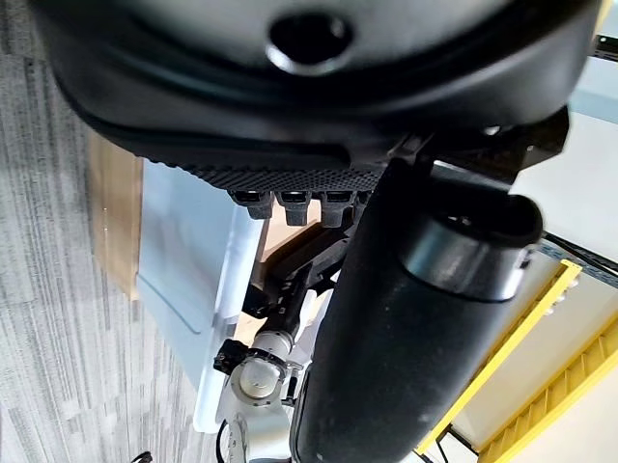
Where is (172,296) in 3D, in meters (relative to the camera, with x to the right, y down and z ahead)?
(-0.259, 0.092, 0.505)

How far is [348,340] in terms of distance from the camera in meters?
0.077

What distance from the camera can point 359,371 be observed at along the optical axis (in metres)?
0.077

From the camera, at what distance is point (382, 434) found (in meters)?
0.082

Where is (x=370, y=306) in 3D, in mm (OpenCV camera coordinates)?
(11, 15, 70)

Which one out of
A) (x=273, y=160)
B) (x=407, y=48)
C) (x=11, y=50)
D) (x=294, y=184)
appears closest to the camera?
(x=407, y=48)

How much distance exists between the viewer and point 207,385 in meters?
0.442

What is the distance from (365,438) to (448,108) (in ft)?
0.283

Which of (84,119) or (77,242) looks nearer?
(84,119)

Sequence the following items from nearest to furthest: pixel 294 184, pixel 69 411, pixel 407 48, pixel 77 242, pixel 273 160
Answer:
1. pixel 407 48
2. pixel 273 160
3. pixel 294 184
4. pixel 77 242
5. pixel 69 411

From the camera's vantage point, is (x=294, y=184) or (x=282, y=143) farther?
(x=294, y=184)

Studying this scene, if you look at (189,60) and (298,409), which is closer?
(189,60)

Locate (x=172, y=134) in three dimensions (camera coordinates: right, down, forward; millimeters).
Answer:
(-32, -23, 62)

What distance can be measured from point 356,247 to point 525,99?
0.142 ft

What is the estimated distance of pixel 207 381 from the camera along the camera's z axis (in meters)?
0.441

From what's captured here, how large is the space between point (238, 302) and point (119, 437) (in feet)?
3.751

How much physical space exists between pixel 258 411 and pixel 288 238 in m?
0.246

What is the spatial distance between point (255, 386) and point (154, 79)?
358 mm

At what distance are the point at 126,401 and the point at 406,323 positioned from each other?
1312 mm

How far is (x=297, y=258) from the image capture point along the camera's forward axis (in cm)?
46.9

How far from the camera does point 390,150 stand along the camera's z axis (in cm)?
6.4

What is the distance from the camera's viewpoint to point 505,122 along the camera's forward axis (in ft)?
0.176

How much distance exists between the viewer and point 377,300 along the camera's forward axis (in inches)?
2.70
